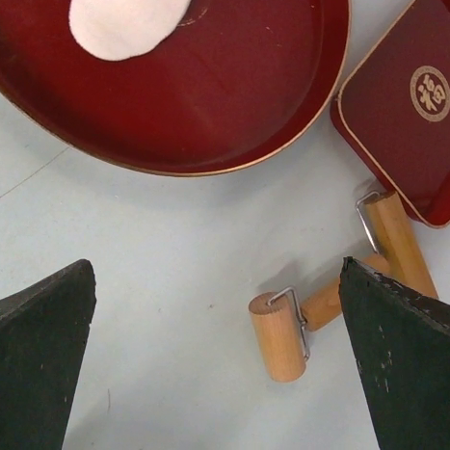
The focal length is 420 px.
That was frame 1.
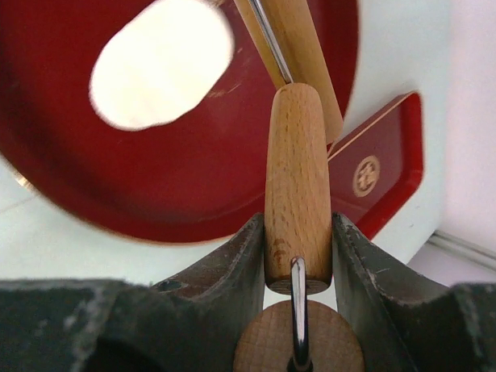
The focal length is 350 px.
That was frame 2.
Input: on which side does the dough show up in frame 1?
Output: Left.
